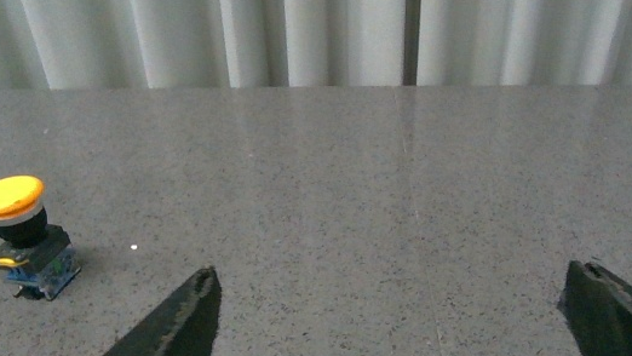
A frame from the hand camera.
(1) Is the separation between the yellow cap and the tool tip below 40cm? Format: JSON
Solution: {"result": true}
